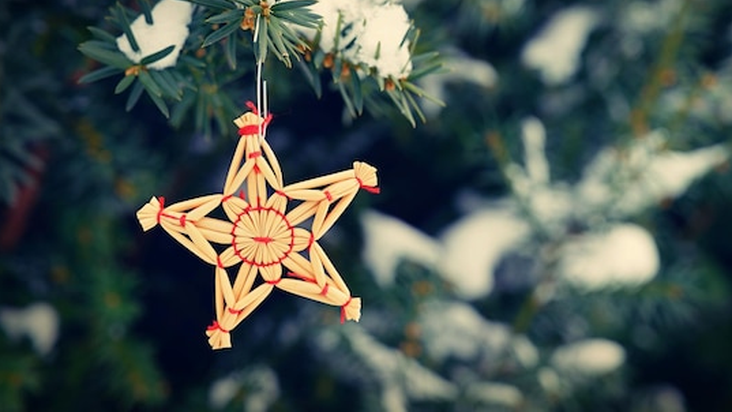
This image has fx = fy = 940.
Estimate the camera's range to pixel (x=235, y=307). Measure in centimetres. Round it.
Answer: The depth is 28 centimetres.
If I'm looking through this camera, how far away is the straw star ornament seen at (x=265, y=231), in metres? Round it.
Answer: Close to 0.28 metres.
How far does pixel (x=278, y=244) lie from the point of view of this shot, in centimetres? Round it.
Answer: I'd estimate 29 centimetres.
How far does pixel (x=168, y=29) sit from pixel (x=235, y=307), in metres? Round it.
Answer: About 0.09 metres, straight-line.
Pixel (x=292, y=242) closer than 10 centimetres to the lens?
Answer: no
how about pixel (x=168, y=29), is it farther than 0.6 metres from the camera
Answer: no
